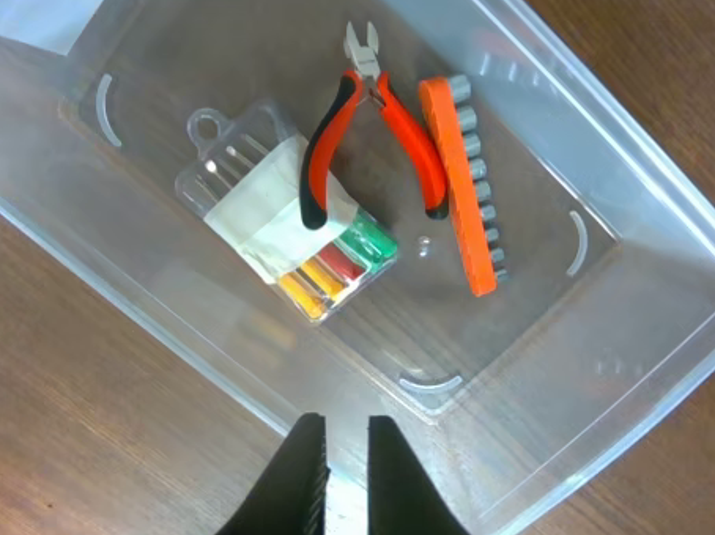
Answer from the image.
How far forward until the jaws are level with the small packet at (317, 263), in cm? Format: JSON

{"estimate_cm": 17.5}

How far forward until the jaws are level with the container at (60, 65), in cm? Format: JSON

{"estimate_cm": 22.3}

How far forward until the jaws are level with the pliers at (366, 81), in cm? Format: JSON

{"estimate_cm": 21.3}

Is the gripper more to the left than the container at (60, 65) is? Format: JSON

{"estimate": false}

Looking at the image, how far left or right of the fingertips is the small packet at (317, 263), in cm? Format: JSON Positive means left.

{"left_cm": 1.4}

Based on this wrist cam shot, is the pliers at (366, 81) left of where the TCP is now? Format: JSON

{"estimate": false}

